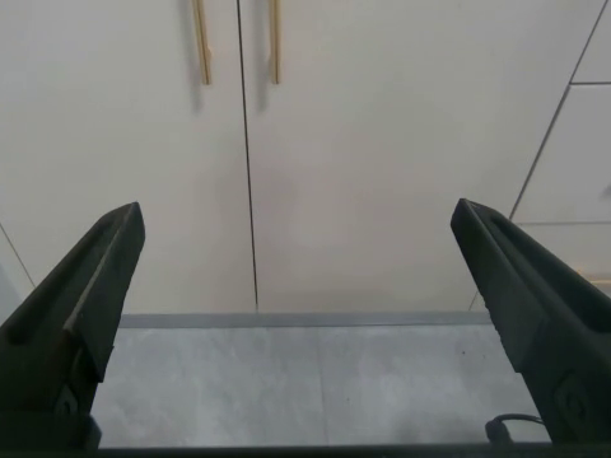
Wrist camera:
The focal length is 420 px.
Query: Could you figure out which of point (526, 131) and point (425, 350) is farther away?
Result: Point (425, 350)
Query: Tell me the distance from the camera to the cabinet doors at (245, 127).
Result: 54.2 cm
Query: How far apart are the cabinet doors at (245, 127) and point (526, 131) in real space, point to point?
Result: 37.5 cm
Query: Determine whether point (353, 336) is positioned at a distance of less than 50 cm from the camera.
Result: No
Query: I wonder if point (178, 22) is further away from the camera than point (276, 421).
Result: No
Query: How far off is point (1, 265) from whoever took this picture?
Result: 65.2 cm
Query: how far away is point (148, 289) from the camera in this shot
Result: 72.0 cm
